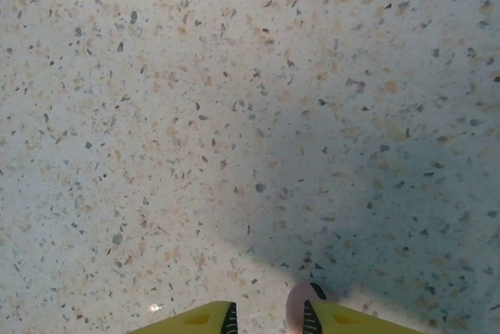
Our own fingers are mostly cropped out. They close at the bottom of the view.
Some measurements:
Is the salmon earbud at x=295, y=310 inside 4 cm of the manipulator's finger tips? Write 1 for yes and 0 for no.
1
